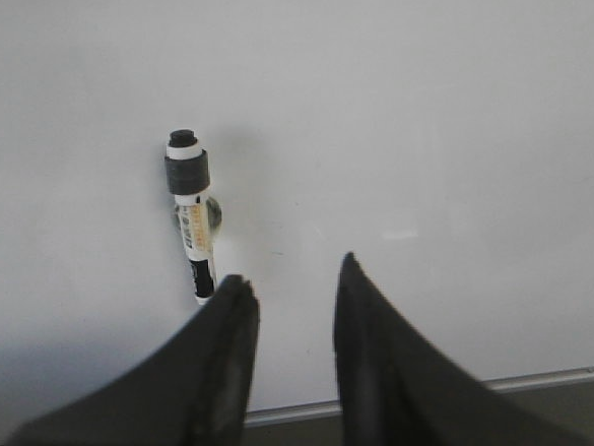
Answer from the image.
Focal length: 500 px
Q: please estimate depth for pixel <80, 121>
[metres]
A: It's about 0.281 m away.
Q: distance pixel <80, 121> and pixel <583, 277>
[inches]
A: The distance is about 14.6 in.
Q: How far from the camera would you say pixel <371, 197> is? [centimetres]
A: Pixel <371, 197> sits about 33.1 cm away.
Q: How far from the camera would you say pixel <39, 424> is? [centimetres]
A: Close to 6.2 cm.
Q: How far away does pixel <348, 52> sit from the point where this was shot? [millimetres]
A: Looks like 279 mm.
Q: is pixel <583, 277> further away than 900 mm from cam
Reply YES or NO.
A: NO
